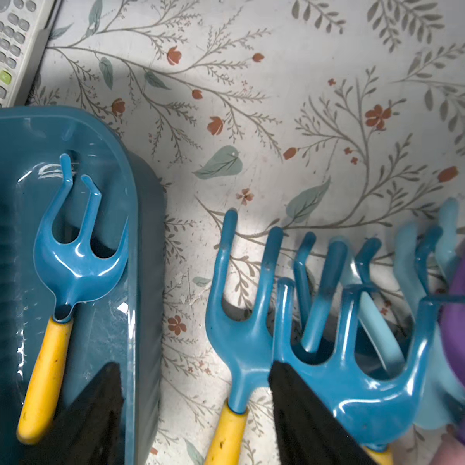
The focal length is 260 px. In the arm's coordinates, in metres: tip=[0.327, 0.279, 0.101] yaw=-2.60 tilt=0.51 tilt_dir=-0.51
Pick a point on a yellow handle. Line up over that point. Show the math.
Yellow handle: pixel (44, 388)
Where the gripper would land: (236, 300)
Offset right in the image ≈ -0.148 m
Offset up in the image ≈ -0.071 m
Image right, in the arm's axes = (cos(yaw), sin(yaw)) = (cos(-2.60), sin(-2.60)) = (-0.857, -0.516)
Image up, in the arm's axes = (-sin(yaw), cos(yaw)) = (0.516, -0.857)
Move = offset right × image right + offset up × image up = -0.148 × (-0.857, -0.516) + (-0.071) × (0.516, -0.857) = (0.090, 0.137) m
New position = tip + move = (0.327, 0.279) + (0.090, 0.137) = (0.417, 0.416) m
Length of the move = √(0.090² + 0.137²) = 0.164 m
Lined up to begin with (within 0.02 m)? 0.164 ≥ 0.02, so no
